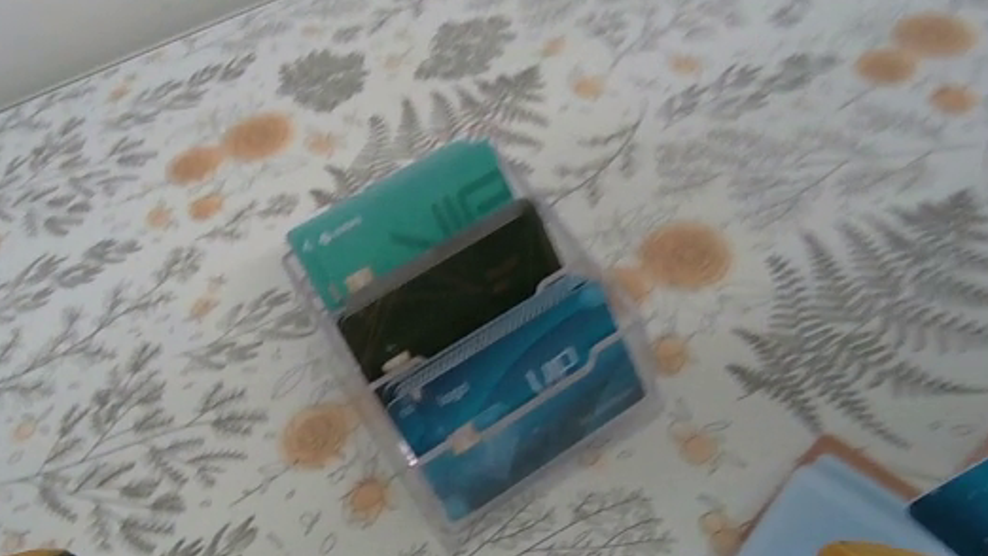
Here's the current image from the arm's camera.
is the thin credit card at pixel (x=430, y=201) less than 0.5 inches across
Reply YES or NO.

NO

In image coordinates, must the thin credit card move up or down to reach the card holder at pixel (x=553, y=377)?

down

